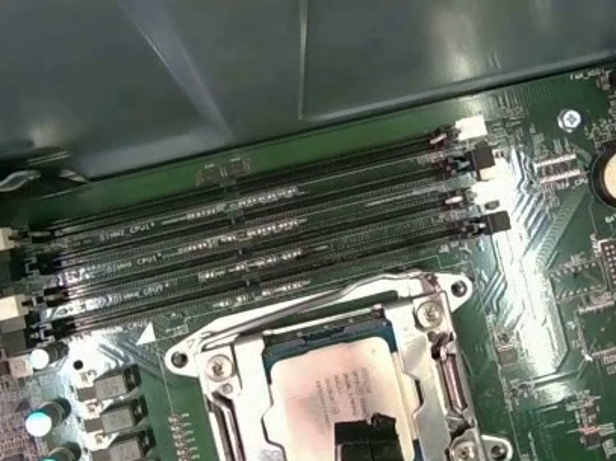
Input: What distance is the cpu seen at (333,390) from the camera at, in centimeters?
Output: 19.0 centimeters
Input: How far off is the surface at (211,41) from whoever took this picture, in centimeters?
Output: 10.6 centimeters
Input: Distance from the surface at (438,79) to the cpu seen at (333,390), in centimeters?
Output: 10.1 centimeters
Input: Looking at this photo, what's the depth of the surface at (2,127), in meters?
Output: 0.133 meters
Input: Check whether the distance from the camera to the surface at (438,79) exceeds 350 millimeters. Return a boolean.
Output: false
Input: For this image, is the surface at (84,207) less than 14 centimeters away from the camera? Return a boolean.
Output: false
